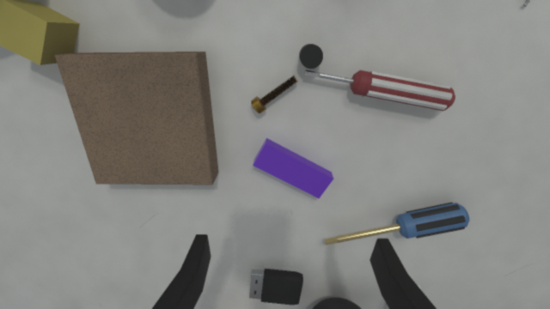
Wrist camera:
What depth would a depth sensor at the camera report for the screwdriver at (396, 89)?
~6.8 inches

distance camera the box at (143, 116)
~7.1 inches

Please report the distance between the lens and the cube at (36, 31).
~6.2 inches

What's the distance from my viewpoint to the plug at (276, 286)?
~10.1 inches

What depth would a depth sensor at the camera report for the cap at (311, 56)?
~6.7 inches

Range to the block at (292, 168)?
~8.1 inches

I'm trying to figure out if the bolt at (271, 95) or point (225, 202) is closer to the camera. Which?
the bolt at (271, 95)

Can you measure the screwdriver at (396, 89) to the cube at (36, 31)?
~8.6 inches

